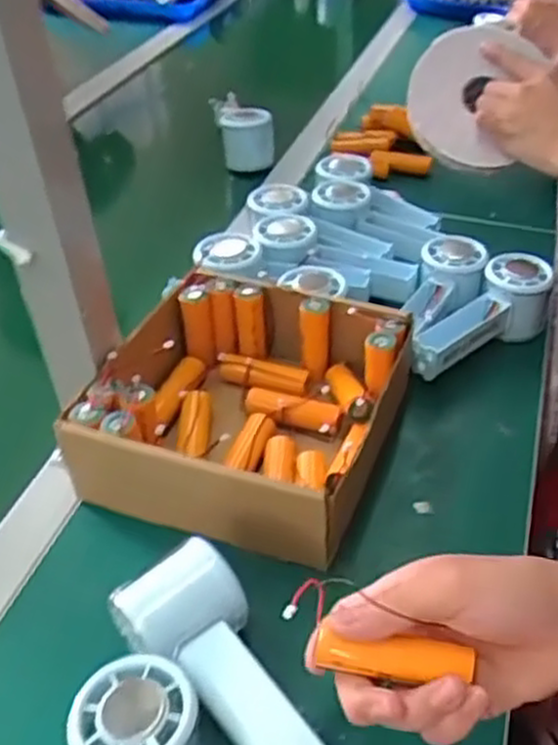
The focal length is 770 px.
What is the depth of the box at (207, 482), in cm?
54.2
